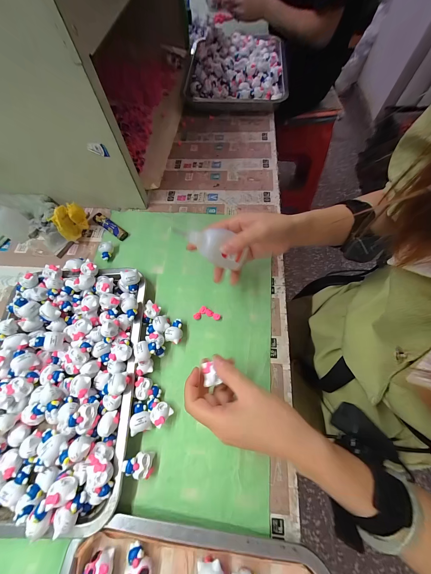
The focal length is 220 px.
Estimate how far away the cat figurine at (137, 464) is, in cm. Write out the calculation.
Edges: (122, 465), (155, 465)
Real size ≈ 3.8 cm
Size in pixels = 155 - 122 = 33 px
Distance = focal length · real size / size in pixels = 220 · 3.8 / 33 = 25.3 cm
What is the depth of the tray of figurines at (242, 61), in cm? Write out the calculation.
Edges: (187, 76), (286, 76)
Real size ≈ 24.7 cm
Size in pixels = 286 - 187 = 99 px
Distance = focal length · real size / size in pixels = 220 · 24.7 / 99 = 54.9 cm
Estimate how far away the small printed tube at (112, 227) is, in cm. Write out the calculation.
Edges: (94, 215), (126, 238)
Real size ≈ 7.4 cm
Size in pixels = √((126 - 94)² + (238 - 215)²) = 39 px
Distance = focal length · real size / size in pixels = 220 · 7.4 / 39 = 41.7 cm
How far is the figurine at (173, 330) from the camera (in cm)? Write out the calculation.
Edges: (176, 319), (176, 344)
Real size ≈ 3.6 cm
Size in pixels = 344 - 319 = 25 px
Distance = focal length · real size / size in pixels = 220 · 3.6 / 25 = 31.7 cm
